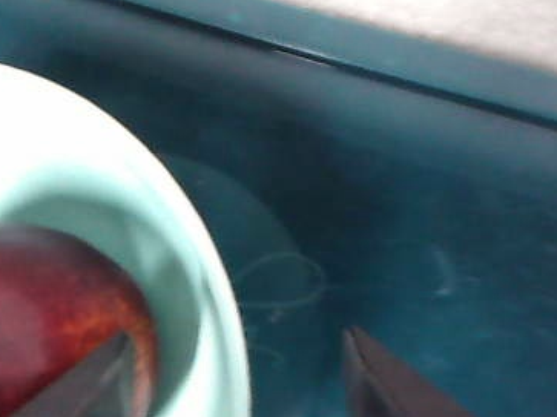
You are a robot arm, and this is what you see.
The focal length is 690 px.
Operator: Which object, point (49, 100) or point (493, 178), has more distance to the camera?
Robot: point (493, 178)
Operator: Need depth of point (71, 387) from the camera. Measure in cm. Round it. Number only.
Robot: 10
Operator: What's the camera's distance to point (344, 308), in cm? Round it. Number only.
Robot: 16
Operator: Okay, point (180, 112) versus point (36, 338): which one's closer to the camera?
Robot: point (36, 338)
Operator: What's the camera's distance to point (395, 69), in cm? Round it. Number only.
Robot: 16
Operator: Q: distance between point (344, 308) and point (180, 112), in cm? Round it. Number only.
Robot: 6
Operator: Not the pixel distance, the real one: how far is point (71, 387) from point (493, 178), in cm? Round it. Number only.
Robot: 11
